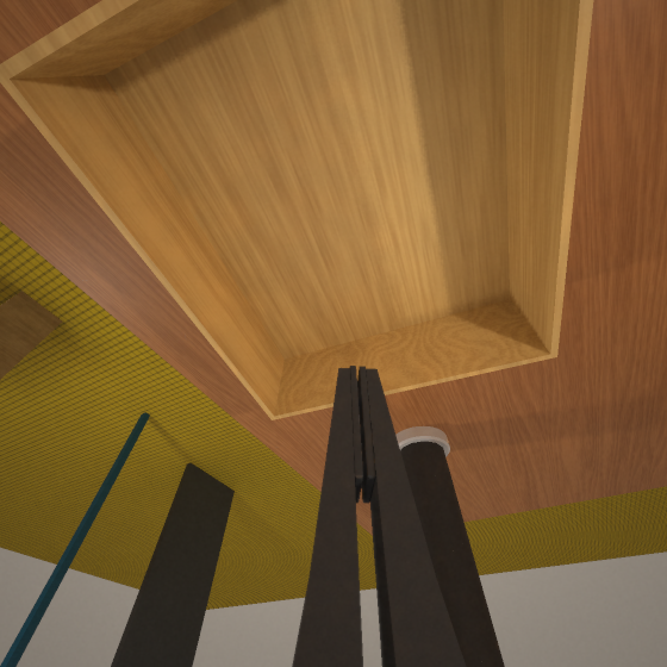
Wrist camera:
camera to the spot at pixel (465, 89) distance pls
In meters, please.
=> approximately 0.231 m
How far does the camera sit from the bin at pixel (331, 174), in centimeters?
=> approximately 26.7 cm
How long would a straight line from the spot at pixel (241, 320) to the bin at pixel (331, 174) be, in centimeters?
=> approximately 15.9 cm
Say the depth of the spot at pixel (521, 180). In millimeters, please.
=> approximately 245 mm
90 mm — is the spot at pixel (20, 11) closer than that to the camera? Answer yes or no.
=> no
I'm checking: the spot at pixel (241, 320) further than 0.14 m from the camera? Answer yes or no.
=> yes
